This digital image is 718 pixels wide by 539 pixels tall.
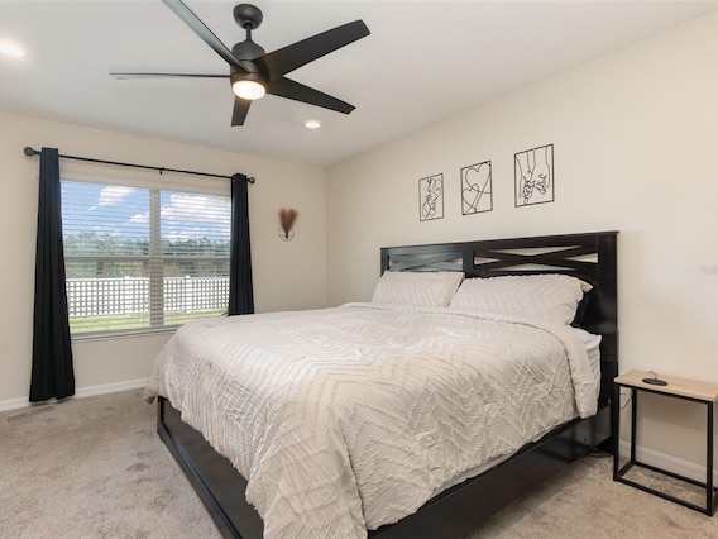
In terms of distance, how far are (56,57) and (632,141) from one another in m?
3.40

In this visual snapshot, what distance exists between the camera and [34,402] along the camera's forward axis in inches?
116

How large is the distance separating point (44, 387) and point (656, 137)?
4.55 metres

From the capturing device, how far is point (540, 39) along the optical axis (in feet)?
7.13

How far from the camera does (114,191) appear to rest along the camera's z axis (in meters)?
3.37

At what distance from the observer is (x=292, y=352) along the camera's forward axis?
147cm

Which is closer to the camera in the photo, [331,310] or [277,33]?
[277,33]

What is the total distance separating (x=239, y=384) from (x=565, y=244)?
2.12m

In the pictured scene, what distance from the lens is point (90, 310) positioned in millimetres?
3264

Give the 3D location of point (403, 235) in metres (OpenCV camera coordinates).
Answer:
(0.43, -0.32, 3.70)

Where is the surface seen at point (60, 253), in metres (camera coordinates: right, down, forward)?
(-2.44, -0.13, 2.99)

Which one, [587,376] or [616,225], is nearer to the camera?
[587,376]

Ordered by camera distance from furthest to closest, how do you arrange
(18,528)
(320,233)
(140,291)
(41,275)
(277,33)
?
(320,233) → (140,291) → (41,275) → (277,33) → (18,528)

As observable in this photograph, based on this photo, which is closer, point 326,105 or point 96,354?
point 326,105

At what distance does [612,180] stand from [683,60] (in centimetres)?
65

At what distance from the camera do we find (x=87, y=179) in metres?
3.22

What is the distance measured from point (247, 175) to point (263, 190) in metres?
0.24

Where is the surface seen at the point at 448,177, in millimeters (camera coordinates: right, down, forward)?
(751, -778, 3275)

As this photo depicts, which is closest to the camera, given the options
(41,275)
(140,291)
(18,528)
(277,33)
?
(18,528)

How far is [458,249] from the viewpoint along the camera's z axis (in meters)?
3.08

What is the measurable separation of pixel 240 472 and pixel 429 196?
274cm

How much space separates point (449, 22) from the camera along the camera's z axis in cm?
199

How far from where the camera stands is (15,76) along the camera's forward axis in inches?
93.3
